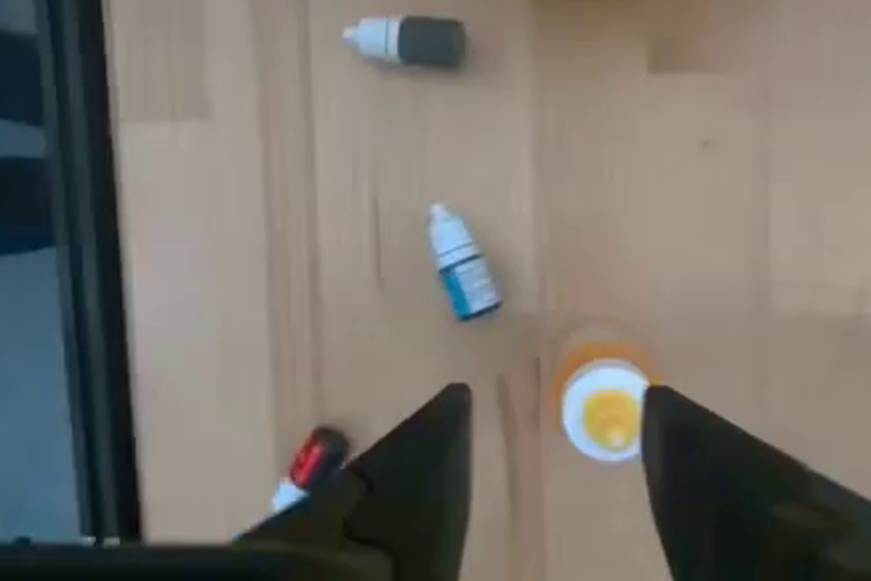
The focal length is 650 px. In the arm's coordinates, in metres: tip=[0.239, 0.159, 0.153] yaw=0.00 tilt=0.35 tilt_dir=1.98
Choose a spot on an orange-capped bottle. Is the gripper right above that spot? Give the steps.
Orange-capped bottle: at (604, 412)
Going straight down, the gripper lands at: (576, 372)
Gap right in the image ≈ 0.008 m
Gap up in the image ≈ -0.009 m
Image right, in the arm's axes = (cos(yaw), sin(yaw)) = (cos(0.00), sin(0.00)) = (1.000, 0.000)
Image up, in the arm's axes = (-sin(yaw), cos(yaw)) = (0.000, 1.000)
Move = gap right × image right + gap up × image up = 0.008 × (1.000, 0.000) + (-0.009) × (0.000, 1.000) = (0.008, -0.009) m
New position = tip + move = (0.239, 0.159) + (0.008, -0.009) = (0.247, 0.150) m
Length of the move = √(0.008² + (-0.009)²) = 0.012 m
Lined up (within 0.02 m)? 0.012 < 0.02, so yes
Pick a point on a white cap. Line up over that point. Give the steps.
White cap: at (374, 38)
Going straight down, the gripper lands at: (576, 372)
Gap right in the image ≈ -0.083 m
Gap up in the image ≈ 0.123 m
Image right, in the arm's axes = (cos(yaw), sin(yaw)) = (cos(0.00), sin(0.00)) = (1.000, 0.000)
Image up, in the arm's axes = (-sin(yaw), cos(yaw)) = (0.000, 1.000)
Move = gap right × image right + gap up × image up = -0.083 × (1.000, 0.000) + 0.123 × (0.000, 1.000) = (-0.083, 0.123) m
New position = tip + move = (0.239, 0.159) + (-0.083, 0.123) = (0.156, 0.282) m
Length of the move = √((-0.083)² + 0.123²) = 0.148 m
Already lined up (within 0.02 m)? 0.148 ≥ 0.02, so no
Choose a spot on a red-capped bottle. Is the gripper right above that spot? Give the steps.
Red-capped bottle: at (306, 464)
Going straight down, the gripper lands at: (576, 372)
Gap right in the image ≈ -0.114 m
Gap up in the image ≈ -0.051 m
Image right, in the arm's axes = (cos(yaw), sin(yaw)) = (cos(0.00), sin(0.00)) = (1.000, 0.000)
Image up, in the arm's axes = (-sin(yaw), cos(yaw)) = (0.000, 1.000)
Move = gap right × image right + gap up × image up = -0.114 × (1.000, 0.000) + (-0.051) × (0.000, 1.000) = (-0.114, -0.051) m
New position = tip + move = (0.239, 0.159) + (-0.114, -0.051) = (0.125, 0.108) m
Length of the move = √((-0.114)² + (-0.051)²) = 0.125 m
Lined up (within 0.02 m)? 0.125 ≥ 0.02, so no
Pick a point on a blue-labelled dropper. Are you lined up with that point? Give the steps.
Blue-labelled dropper: at (460, 274)
Going straight down, the gripper lands at: (576, 372)
Gap right in the image ≈ -0.048 m
Gap up in the image ≈ 0.029 m
Image right, in the arm's axes = (cos(yaw), sin(yaw)) = (cos(0.00), sin(0.00)) = (1.000, 0.000)
Image up, in the arm's axes = (-sin(yaw), cos(yaw)) = (0.000, 1.000)
Move = gap right × image right + gap up × image up = -0.048 × (1.000, 0.000) + 0.029 × (0.000, 1.000) = (-0.048, 0.029) m
New position = tip + move = (0.239, 0.159) + (-0.048, 0.029) = (0.191, 0.188) m
Length of the move = √((-0.048)² + 0.029²) = 0.056 m
Lined up (within 0.02 m)? 0.056 ≥ 0.02, so no
